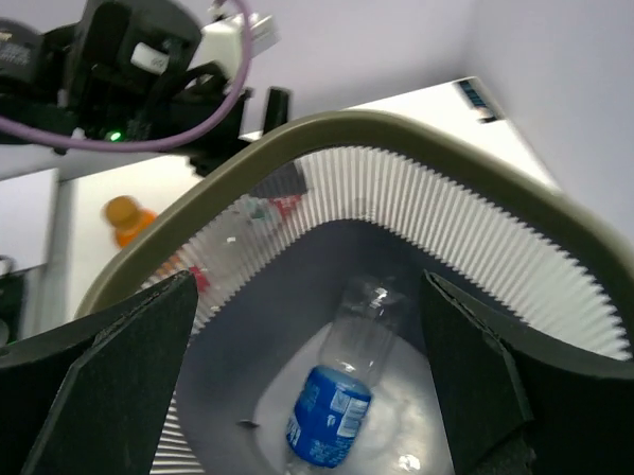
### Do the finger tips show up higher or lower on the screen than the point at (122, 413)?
higher

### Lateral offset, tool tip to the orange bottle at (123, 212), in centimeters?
22.9cm left

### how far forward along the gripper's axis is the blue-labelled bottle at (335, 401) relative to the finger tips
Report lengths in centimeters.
4.7cm

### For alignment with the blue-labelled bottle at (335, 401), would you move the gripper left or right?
right

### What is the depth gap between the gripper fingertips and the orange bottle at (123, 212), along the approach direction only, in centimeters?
24.1cm

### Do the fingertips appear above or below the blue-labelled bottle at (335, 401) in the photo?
above

